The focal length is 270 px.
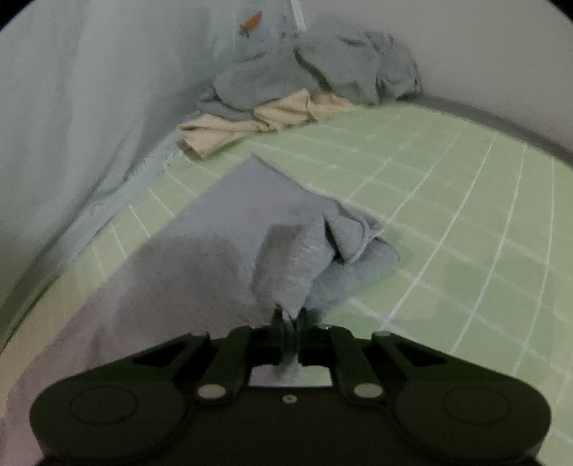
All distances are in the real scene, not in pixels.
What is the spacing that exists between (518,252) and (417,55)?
14.13 inches

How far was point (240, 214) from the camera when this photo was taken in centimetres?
26.7

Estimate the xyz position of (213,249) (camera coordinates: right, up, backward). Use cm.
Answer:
(-7.5, 0.1, -24.5)

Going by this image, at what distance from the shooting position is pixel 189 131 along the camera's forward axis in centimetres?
35.6

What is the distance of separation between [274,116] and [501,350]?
35.7 cm

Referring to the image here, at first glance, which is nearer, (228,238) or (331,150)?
(228,238)

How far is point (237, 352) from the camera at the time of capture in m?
0.075

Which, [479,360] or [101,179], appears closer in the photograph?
[479,360]

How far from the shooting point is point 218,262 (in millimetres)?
233

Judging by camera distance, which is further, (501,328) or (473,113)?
(473,113)

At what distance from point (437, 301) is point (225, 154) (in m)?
0.332

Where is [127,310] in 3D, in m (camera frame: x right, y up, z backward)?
(-0.165, -0.060, -0.226)

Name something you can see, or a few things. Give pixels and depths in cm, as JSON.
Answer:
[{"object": "beige cloth", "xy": [265, 118], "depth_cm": 33.3}]

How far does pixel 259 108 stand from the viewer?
327 mm

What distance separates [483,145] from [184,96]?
0.443 m

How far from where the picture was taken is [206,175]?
343mm

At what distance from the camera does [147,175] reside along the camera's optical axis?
378 millimetres

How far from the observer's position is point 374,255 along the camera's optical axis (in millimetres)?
187
